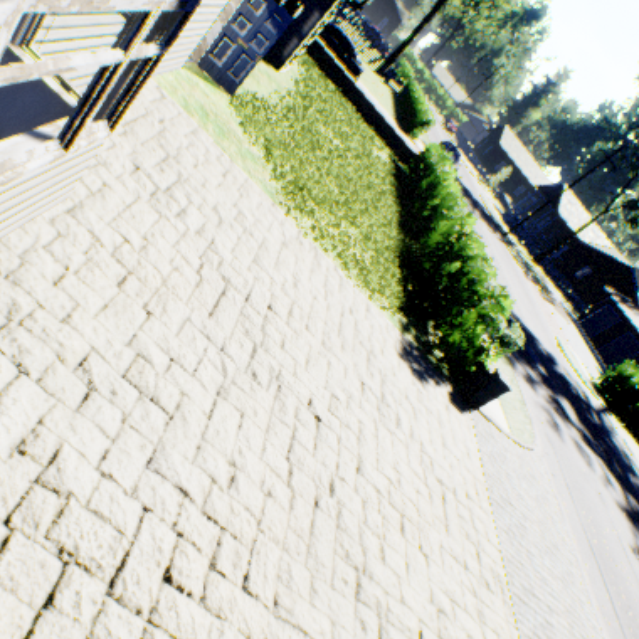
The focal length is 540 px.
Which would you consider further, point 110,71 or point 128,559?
point 110,71

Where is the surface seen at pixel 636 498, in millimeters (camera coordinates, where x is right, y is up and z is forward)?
(12298, -7228, 22551)

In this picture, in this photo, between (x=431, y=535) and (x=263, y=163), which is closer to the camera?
(x=431, y=535)

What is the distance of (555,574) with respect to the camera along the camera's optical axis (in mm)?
10628

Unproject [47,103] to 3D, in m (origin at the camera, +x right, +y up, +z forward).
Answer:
(-2.85, 2.23, 5.57)

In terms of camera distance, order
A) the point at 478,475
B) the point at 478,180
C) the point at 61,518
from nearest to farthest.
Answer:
1. the point at 61,518
2. the point at 478,475
3. the point at 478,180

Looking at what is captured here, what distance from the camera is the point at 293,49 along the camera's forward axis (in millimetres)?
19976

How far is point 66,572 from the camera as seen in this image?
3.45m

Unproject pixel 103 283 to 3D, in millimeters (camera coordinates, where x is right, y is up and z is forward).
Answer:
(-2408, 389, 5776)

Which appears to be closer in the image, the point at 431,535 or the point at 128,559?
the point at 128,559

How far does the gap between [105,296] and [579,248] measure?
69.7 metres

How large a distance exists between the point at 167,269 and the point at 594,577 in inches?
462

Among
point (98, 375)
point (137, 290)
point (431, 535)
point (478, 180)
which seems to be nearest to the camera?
point (98, 375)

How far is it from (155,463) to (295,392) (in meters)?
3.02

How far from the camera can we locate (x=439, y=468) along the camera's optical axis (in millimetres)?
9723

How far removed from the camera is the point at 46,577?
3319 millimetres

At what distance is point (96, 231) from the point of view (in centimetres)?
628

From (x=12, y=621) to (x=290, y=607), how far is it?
268 centimetres

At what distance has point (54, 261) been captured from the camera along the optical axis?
539cm

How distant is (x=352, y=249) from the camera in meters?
13.9

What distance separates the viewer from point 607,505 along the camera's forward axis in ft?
59.3

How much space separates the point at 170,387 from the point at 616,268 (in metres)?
71.3

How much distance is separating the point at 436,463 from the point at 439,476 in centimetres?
30
